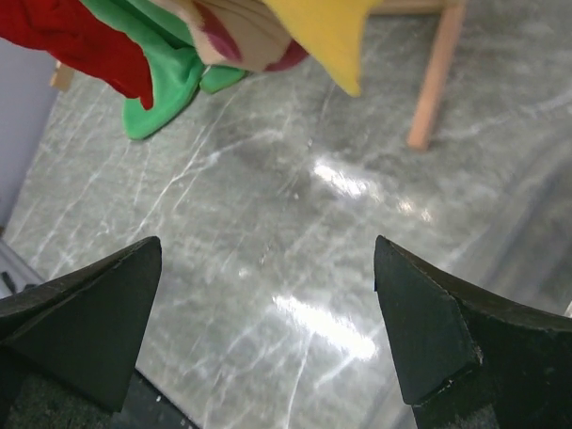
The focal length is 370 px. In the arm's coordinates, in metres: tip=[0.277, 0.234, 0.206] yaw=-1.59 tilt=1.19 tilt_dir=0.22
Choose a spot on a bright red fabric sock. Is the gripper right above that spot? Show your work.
Bright red fabric sock: at (31, 12)
Where the gripper would land: (389, 272)
Error right in the picture: about -0.148 m
Error up in the picture: about 0.149 m
Picture right, in the arm's axes = (cos(yaw), sin(yaw)) = (cos(-1.59), sin(-1.59)) = (-0.019, -1.000)
Picture up, in the arm's axes = (-sin(yaw), cos(yaw)) = (1.000, -0.019)
Move = error right * picture right + error up * picture up = -0.148 * (-0.019, -1.000) + 0.149 * (1.000, -0.019) = (0.152, 0.145) m
New position = tip + move = (0.277, 0.234) + (0.152, 0.145) = (0.429, 0.379) m
Length of the move = sqrt(0.152^2 + 0.145^2) = 0.210 m
Lined up (within 0.02 m)? 0.210 >= 0.02, so no
